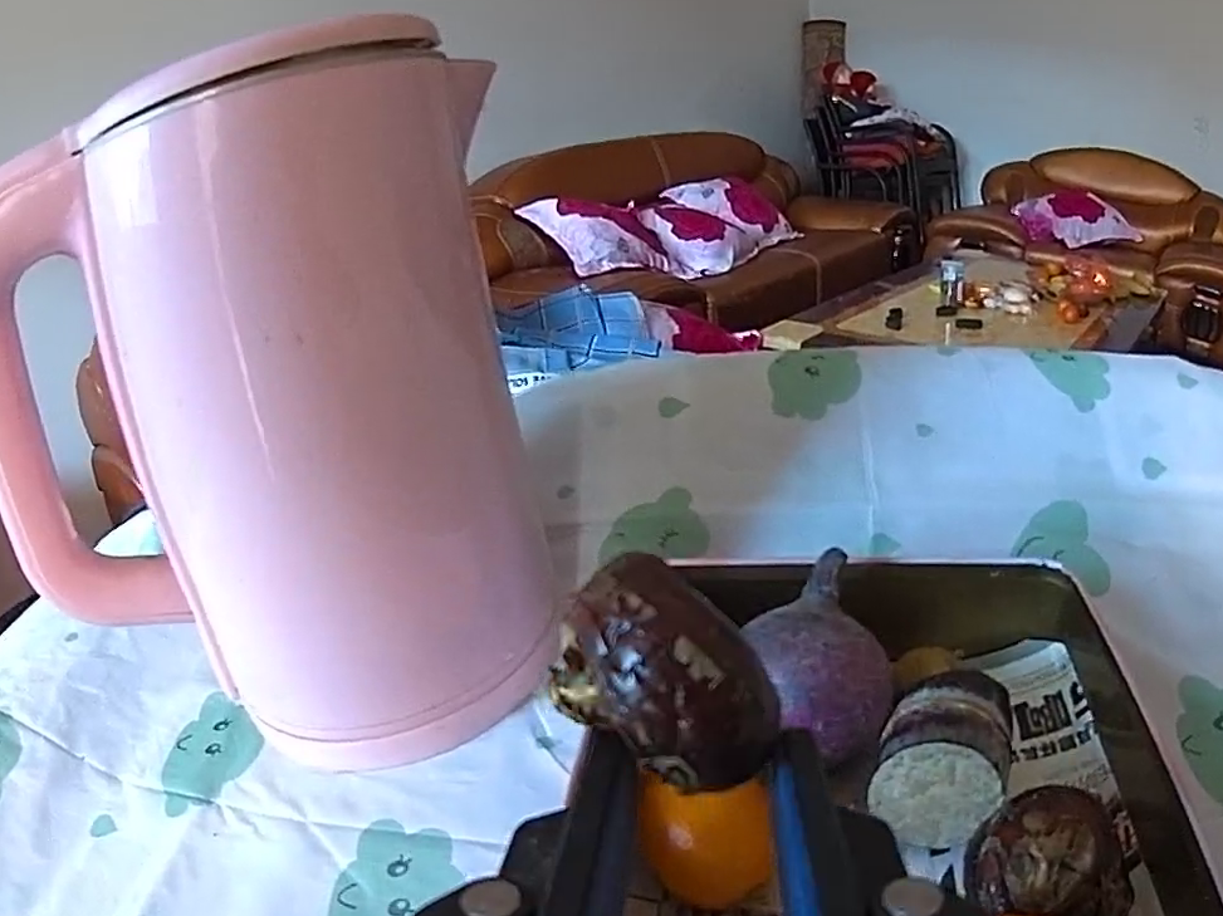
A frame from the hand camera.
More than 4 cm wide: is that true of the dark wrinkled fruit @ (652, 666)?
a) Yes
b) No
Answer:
b
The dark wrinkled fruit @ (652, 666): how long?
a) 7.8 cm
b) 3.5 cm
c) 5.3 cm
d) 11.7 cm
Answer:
b
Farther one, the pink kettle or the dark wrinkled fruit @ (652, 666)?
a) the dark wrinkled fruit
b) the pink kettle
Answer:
b
